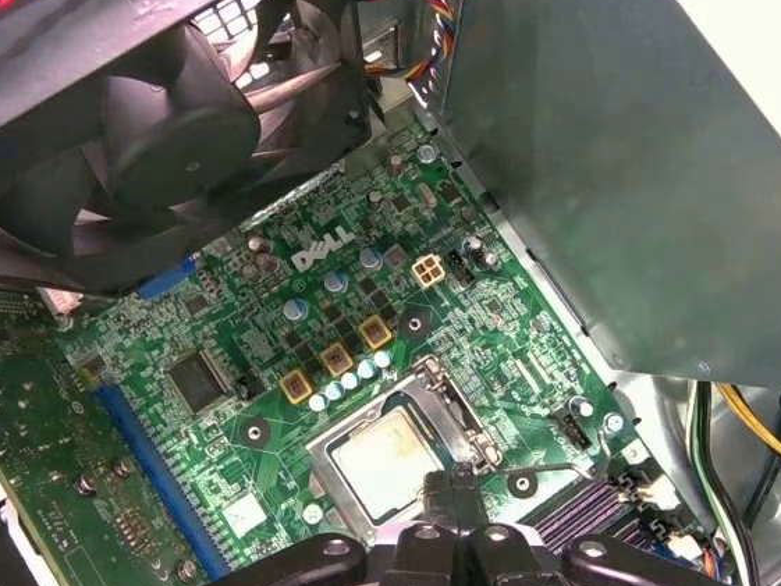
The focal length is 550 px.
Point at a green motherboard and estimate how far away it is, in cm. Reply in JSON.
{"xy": [361, 340], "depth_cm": 21.9}
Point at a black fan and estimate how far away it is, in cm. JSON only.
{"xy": [123, 151], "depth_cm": 11.1}
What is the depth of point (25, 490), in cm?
14.4
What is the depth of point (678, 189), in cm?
11.8
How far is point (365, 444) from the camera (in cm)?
20.8
